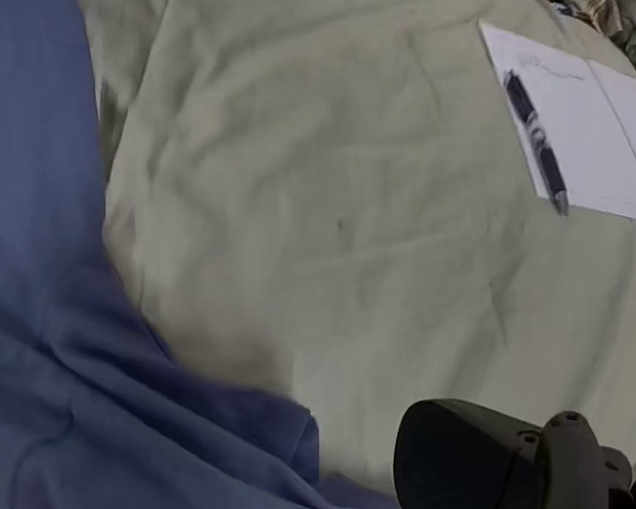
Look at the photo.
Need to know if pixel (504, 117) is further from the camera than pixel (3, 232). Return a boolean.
true
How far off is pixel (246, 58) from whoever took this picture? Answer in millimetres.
289 mm
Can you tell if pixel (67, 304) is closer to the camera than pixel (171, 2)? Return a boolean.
true
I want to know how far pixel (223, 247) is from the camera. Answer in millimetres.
213 mm
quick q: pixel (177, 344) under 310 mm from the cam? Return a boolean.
true
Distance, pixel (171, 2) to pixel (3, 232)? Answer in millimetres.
269 mm
